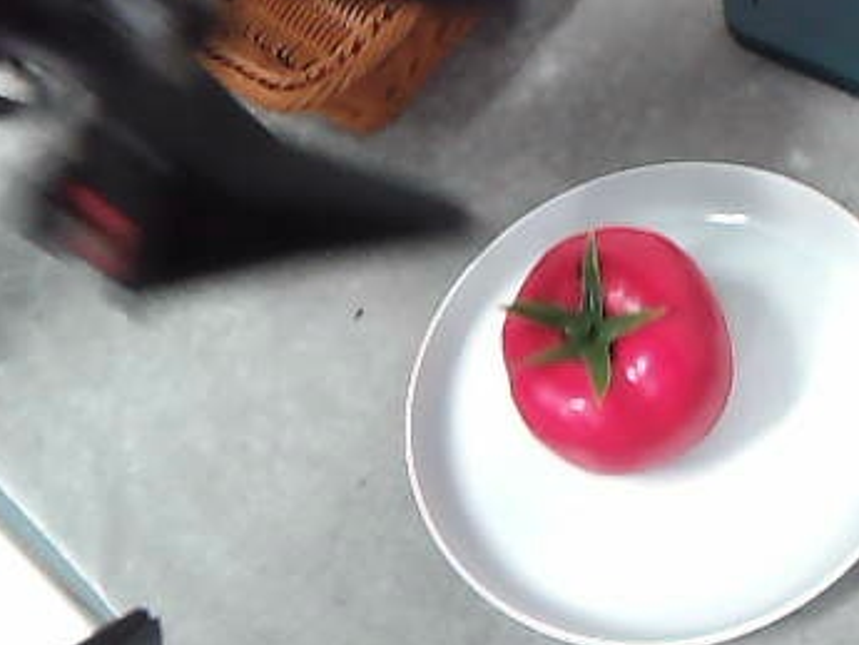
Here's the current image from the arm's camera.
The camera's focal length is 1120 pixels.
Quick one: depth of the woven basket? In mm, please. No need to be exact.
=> Roughly 456 millimetres.
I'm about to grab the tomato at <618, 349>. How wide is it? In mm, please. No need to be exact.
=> That'd be about 73 millimetres.
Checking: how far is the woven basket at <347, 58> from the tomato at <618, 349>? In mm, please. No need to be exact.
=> Estimated: 189 millimetres.
